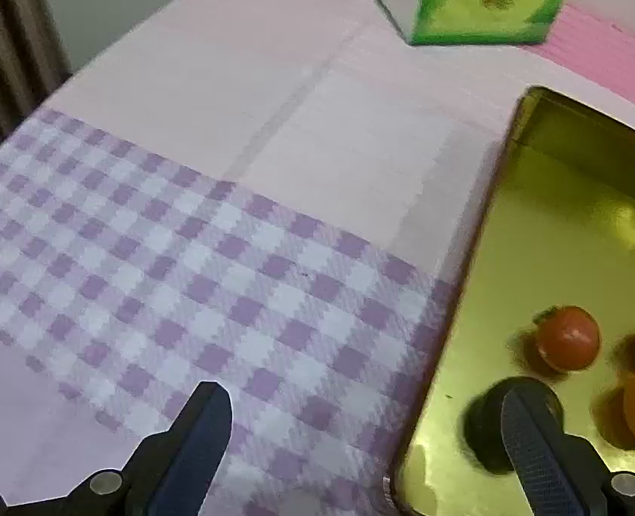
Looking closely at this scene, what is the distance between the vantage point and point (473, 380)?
0.19 metres

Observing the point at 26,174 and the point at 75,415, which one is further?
the point at 26,174

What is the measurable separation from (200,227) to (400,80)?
16.9 centimetres

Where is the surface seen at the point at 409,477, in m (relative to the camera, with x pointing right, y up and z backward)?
(0.036, -0.089, -0.170)

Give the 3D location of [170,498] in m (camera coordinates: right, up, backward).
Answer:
(-0.029, -0.044, -0.076)

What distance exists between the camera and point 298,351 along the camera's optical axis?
7.76 inches

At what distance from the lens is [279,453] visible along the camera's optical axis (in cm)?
17.6

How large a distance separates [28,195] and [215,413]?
21.7 centimetres

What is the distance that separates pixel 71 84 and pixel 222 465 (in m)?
0.28

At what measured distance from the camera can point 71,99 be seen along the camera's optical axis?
283 mm

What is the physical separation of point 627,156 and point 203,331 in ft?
0.84

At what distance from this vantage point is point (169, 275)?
216mm

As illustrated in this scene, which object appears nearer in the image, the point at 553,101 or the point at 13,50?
the point at 553,101

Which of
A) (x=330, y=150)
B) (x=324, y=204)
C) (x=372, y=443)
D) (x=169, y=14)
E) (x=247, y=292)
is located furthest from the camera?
(x=169, y=14)

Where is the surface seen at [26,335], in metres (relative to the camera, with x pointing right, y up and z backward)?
(-0.147, -0.037, -0.197)

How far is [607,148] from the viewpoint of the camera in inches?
9.23

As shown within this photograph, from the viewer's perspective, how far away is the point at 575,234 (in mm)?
233

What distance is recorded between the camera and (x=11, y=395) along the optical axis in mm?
180

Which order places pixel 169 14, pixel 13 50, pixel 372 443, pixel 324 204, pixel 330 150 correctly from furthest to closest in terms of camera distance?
1. pixel 13 50
2. pixel 169 14
3. pixel 330 150
4. pixel 324 204
5. pixel 372 443

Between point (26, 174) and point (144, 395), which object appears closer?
point (144, 395)

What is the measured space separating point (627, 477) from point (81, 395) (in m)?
0.20

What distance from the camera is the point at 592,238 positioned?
233 mm

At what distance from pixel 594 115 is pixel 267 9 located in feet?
0.86
